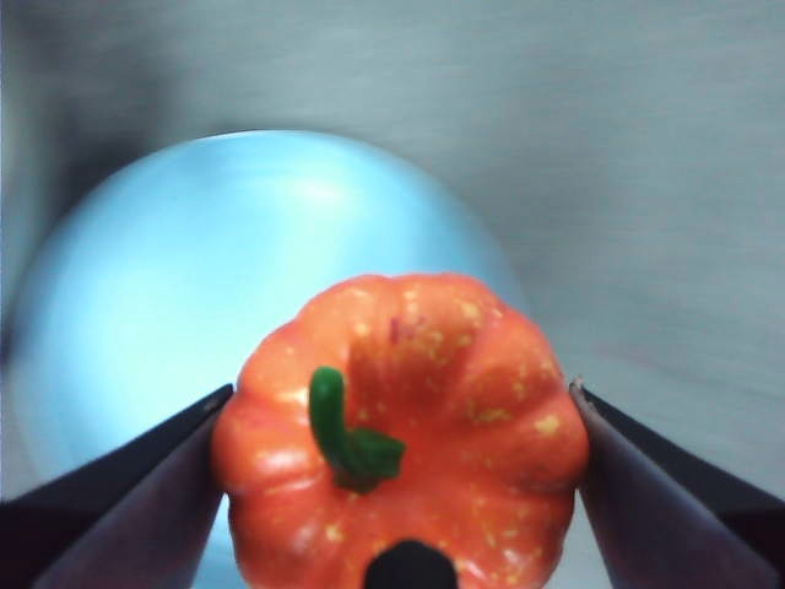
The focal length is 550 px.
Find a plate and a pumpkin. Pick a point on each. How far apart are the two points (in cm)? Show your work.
Plate: pixel (158, 296), depth ~ 25.5 cm
Pumpkin: pixel (404, 425), depth ~ 10.1 cm
Offset across the image ~ 11.4 cm
Depth offset = 25.5 - 10.1 = 15.4 cm
Total distance = sqrt(offset across the image**2 + depth offset**2) = sqrt(11.4**2 + 15.4**2) = 19.2 cm
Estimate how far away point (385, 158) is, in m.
0.28
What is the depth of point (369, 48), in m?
0.29
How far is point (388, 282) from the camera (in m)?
0.11
